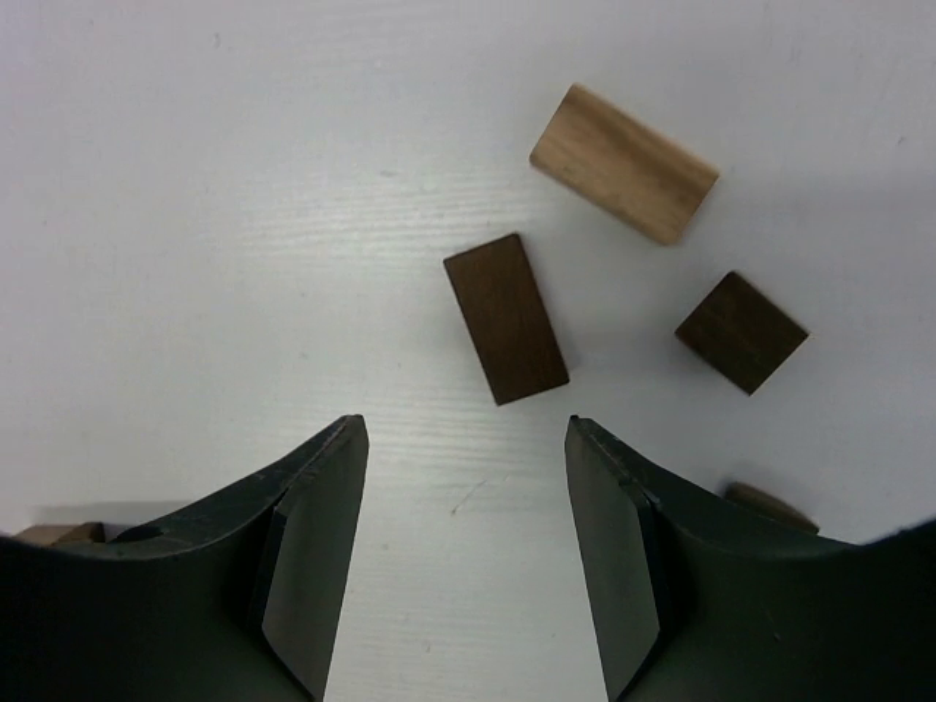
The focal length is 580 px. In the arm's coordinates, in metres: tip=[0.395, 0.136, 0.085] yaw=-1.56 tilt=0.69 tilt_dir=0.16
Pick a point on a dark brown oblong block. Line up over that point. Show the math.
Dark brown oblong block: pixel (505, 316)
Where the gripper would land: (489, 371)
Offset right in the image ≈ 0.005 m
Offset up in the image ≈ 0.021 m
Image right, in the arm's axes = (cos(yaw), sin(yaw)) = (cos(-1.56), sin(-1.56)) = (0.011, -1.000)
Image up, in the arm's axes = (-sin(yaw), cos(yaw)) = (1.000, 0.011)
Move = offset right × image right + offset up × image up = 0.005 × (0.011, -1.000) + 0.021 × (1.000, 0.011) = (0.021, -0.005) m
Target = tip + move = (0.395, 0.136) + (0.021, -0.005) = (0.416, 0.131) m
Distance to move = √(0.021² + (-0.005)²) = 0.022 m
Lined up to begin with (within 0.02 m)? 0.022 ≥ 0.02, so no
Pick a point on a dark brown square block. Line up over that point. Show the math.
Dark brown square block: pixel (742, 331)
Where the gripper would land: (489, 371)
Offset right in the image ≈ 0.088 m
Offset up in the image ≈ 0.017 m
Image right, in the arm's axes = (cos(yaw), sin(yaw)) = (cos(-1.56), sin(-1.56)) = (0.011, -1.000)
Image up, in the arm's axes = (-sin(yaw), cos(yaw)) = (1.000, 0.011)
Move = offset right × image right + offset up × image up = 0.088 × (0.011, -1.000) + 0.017 × (1.000, 0.011) = (0.018, -0.088) m
Target = tip + move = (0.395, 0.136) + (0.018, -0.088) = (0.413, 0.048) m
Distance to move = √(0.018² + (-0.088)²) = 0.090 m
Lined up to begin with (within 0.02 m)? 0.090 ≥ 0.02, so no
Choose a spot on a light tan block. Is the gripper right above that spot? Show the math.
Light tan block: pixel (625, 163)
Where the gripper would land: (489, 371)
Offset right in the image ≈ 0.047 m
Offset up in the image ≈ 0.074 m
Image right, in the arm's axes = (cos(yaw), sin(yaw)) = (cos(-1.56), sin(-1.56)) = (0.011, -1.000)
Image up, in the arm's axes = (-sin(yaw), cos(yaw)) = (1.000, 0.011)
Move = offset right × image right + offset up × image up = 0.047 × (0.011, -1.000) + 0.074 × (1.000, 0.011) = (0.075, -0.046) m
Target = tip + move = (0.395, 0.136) + (0.075, -0.046) = (0.470, 0.090) m
Distance to move = √(0.075² + (-0.046)²) = 0.088 m
Lined up (within 0.02 m)? 0.088 ≥ 0.02, so no
